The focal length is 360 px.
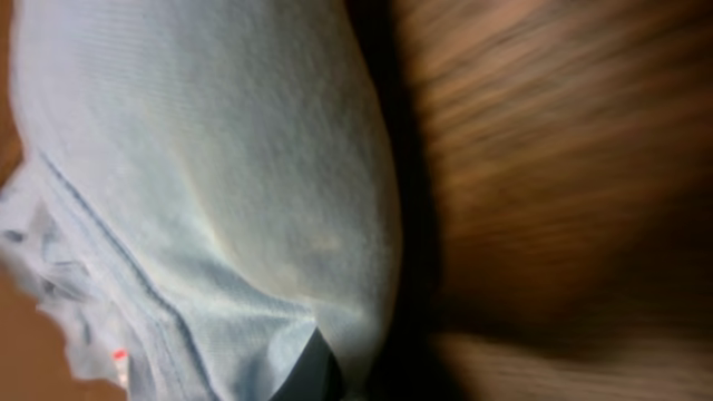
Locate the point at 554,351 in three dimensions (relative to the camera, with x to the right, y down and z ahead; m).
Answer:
(0.042, 0.032, 0.076)

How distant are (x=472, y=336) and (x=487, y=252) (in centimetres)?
2.5

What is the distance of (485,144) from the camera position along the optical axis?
6.5 centimetres

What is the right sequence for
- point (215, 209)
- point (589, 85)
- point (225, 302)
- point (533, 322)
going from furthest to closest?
point (225, 302) > point (215, 209) > point (533, 322) > point (589, 85)

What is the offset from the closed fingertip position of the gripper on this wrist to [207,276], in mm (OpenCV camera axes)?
(-52, -7, 34)

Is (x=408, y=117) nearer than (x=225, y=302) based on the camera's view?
Yes

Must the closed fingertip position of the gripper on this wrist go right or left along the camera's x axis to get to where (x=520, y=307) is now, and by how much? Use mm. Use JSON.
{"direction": "right", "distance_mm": 35}

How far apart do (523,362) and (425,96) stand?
0.063 metres

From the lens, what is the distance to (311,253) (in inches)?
3.55

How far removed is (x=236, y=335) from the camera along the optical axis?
0.432 ft

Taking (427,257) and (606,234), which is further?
(427,257)

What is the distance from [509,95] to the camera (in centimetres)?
6.0

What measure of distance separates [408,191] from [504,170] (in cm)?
2.1

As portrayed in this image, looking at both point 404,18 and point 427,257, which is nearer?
point 404,18

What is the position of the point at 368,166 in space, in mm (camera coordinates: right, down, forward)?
(3, -7, 77)

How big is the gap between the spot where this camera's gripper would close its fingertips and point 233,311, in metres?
0.053

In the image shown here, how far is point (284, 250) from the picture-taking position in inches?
3.71

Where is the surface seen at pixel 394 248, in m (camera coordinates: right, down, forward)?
(0.010, 0.011, 0.083)

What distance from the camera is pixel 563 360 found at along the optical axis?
0.247ft

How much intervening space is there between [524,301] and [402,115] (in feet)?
0.150

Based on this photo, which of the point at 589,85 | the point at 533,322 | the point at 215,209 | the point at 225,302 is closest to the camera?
the point at 589,85

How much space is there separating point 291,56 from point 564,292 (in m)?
0.072

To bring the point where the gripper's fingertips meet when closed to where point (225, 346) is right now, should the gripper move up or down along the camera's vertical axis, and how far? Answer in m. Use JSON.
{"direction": "down", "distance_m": 0.022}

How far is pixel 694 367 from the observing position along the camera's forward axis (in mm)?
61

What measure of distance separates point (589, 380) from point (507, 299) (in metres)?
0.023

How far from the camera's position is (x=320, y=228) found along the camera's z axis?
3.40 inches

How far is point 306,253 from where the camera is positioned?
9.1cm
